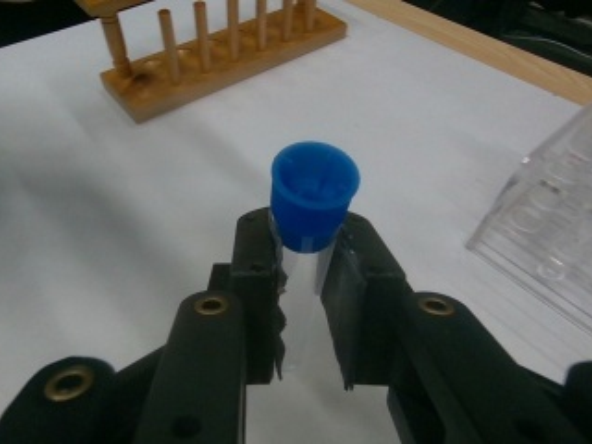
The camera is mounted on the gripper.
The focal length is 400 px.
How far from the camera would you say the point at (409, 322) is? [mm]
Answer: 70 mm
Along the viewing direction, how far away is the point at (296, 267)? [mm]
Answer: 86 mm
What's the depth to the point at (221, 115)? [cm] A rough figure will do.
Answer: 33 cm
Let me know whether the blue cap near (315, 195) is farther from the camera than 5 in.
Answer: No
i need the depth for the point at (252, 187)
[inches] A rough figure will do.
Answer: 11 in
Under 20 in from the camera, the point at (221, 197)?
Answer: Yes
